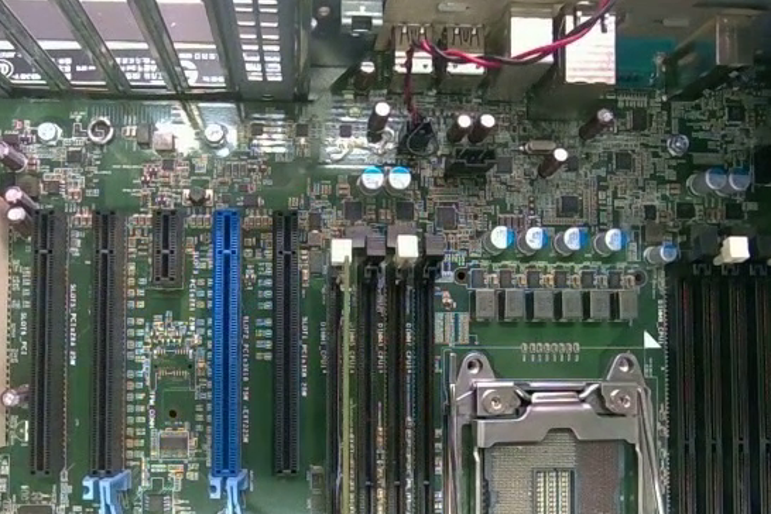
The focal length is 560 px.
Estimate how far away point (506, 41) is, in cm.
18.3
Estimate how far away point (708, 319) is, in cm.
20.6
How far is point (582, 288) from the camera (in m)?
0.207
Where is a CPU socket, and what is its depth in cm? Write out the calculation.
Position in the image: (555, 480)
Edges: (445, 494), (662, 496)
Apparent span = sqrt((662 - 445)^2 + (496 - 494)^2) = 217 px
Actual span ≈ 8.0 cm
Depth = focal length * actual span / apparent span = 560 * 8.0 / 217 = 20.6 cm
